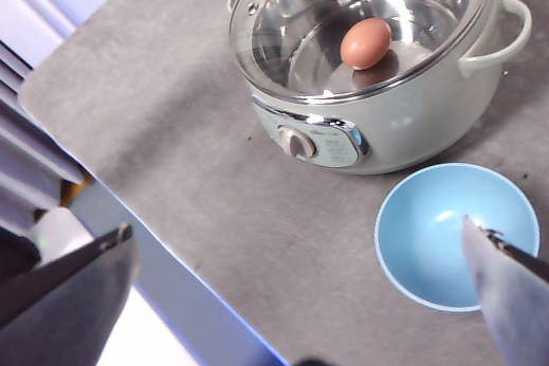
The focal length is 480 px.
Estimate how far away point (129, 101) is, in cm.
68.7
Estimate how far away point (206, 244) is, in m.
0.507
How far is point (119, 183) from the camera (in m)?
0.602
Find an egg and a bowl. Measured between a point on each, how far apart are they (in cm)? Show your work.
Egg: at (365, 43), depth ≈ 46.5 cm
Bowl: at (419, 218), depth ≈ 41.7 cm
Gap in the image plane ≈ 16.8 cm
Depth gap = 46.5 − 41.7 = 4.8 cm
Distance = √(gap in the image plane² + depth gap²) = √(16.8² + 4.8²) = 17.5 cm
